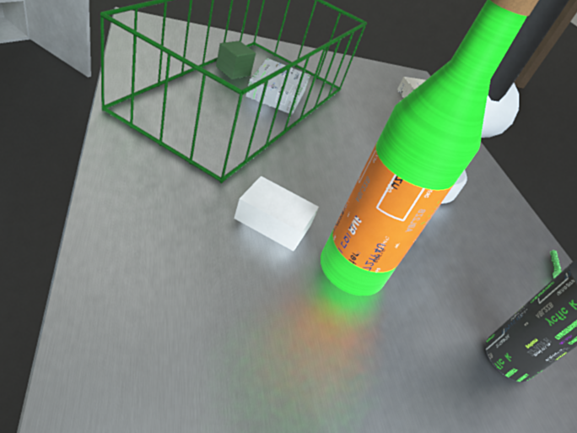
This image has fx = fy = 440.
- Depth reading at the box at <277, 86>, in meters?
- 0.669 m
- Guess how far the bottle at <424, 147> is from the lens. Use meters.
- 0.339 m
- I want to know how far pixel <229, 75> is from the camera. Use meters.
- 0.708 m
